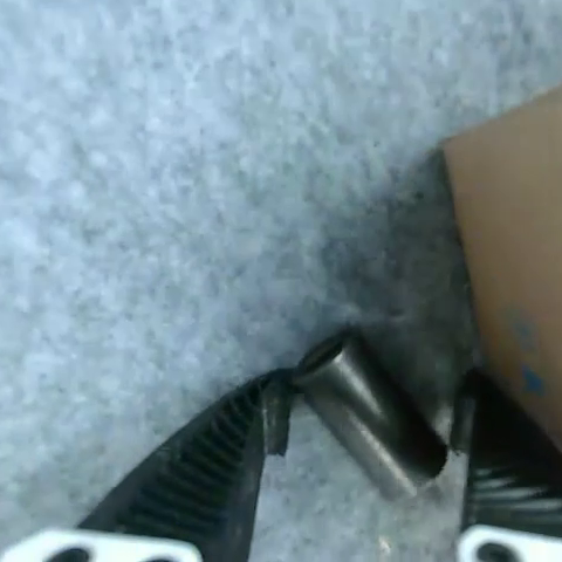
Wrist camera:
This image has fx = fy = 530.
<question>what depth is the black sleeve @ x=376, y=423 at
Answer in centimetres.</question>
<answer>Estimated at 10.3 cm.</answer>
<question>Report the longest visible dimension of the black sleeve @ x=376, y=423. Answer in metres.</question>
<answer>I make the black sleeve @ x=376, y=423 about 0.034 m.</answer>
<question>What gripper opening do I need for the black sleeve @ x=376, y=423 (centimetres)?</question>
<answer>I'd put it at 1.6 cm.</answer>
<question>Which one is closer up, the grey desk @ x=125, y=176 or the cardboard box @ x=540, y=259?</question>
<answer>The cardboard box, I think.</answer>
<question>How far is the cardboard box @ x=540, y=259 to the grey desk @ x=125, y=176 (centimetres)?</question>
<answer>roughly 8.0 cm</answer>
